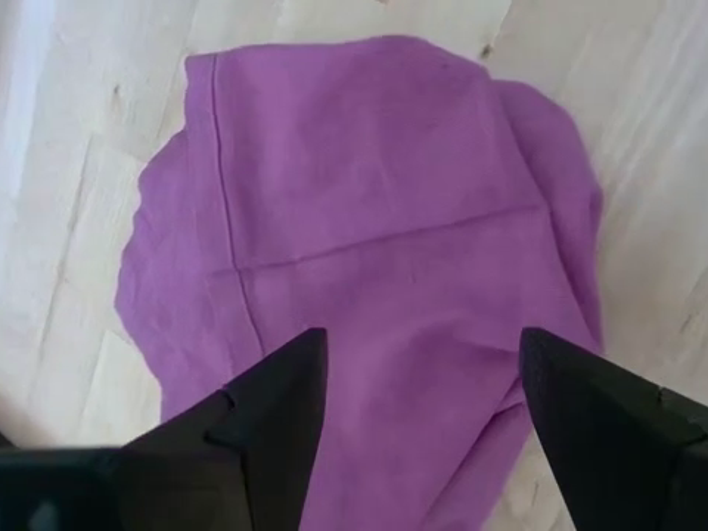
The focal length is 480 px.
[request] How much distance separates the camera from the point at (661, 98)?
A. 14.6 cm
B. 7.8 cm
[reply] A. 14.6 cm
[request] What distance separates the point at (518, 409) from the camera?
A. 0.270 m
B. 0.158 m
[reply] B. 0.158 m
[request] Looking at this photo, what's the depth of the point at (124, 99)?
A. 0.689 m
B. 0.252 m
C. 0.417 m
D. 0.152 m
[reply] B. 0.252 m
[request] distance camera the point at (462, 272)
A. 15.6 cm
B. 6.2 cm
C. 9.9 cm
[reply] A. 15.6 cm
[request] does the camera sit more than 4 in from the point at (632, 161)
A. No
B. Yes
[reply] B. Yes
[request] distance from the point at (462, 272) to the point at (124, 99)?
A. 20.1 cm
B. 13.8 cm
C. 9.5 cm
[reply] A. 20.1 cm
